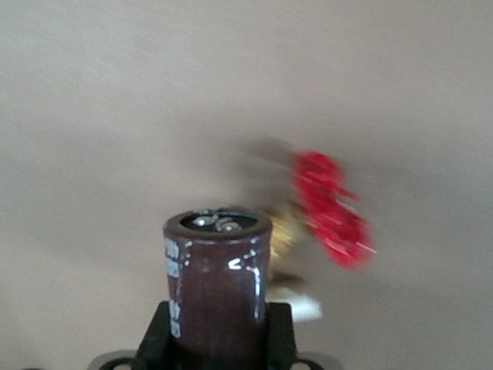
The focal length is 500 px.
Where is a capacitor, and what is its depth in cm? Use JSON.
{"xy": [217, 247], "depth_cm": 12.5}
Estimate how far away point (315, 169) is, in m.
0.206
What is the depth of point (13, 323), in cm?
24.9
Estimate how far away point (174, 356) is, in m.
0.138
